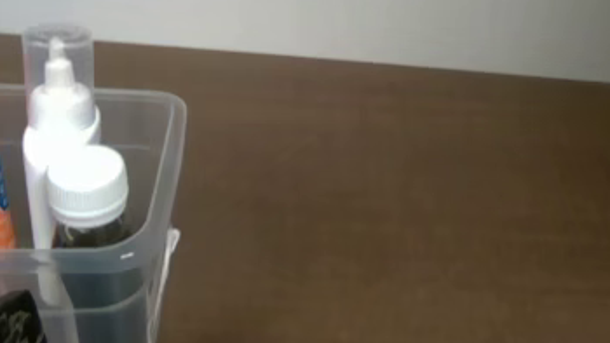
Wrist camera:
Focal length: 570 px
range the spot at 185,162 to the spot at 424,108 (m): 0.24
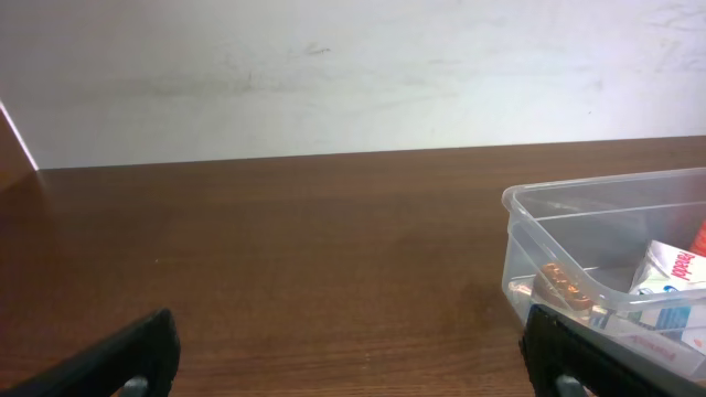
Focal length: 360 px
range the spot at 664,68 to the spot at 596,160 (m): 0.18
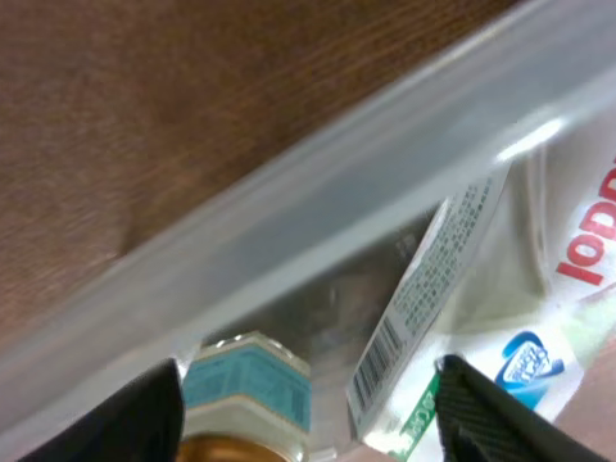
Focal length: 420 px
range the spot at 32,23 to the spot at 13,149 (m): 0.04
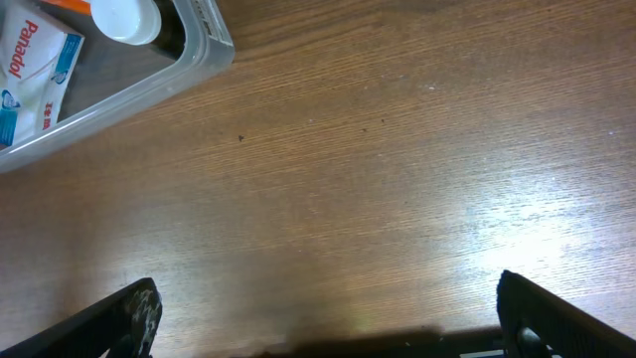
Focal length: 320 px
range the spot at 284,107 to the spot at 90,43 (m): 0.19
